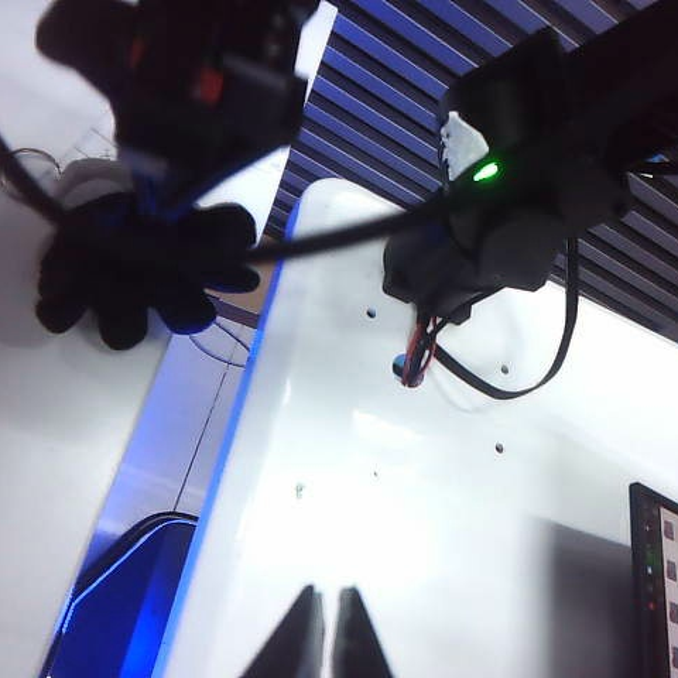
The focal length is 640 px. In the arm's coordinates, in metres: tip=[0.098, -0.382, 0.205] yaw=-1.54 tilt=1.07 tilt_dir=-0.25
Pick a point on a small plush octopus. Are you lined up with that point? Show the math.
Small plush octopus: at (129, 276)
Where the gripper would land, going straight down: (143, 647)
Offset right in the picture ≈ -0.036 m
Offset up in the picture ≈ 0.137 m
Picture right, in the arm's axes = (cos(yaw), sin(yaw)) = (cos(-1.54), sin(-1.54)) = (0.031, -1.000)
Picture up, in the arm's axes = (-sin(yaw), cos(yaw)) = (1.000, 0.031)
Move = offset right × picture right + offset up × picture up = -0.036 × (0.031, -1.000) + 0.137 × (1.000, 0.031) = (0.136, 0.040) m
New position = tip + move = (0.098, -0.382) + (0.136, 0.040) = (0.234, -0.342) m
Distance to move = √(0.136² + 0.040²) = 0.142 m
Lined up (within 0.02 m)? 0.142 ≥ 0.02, so no
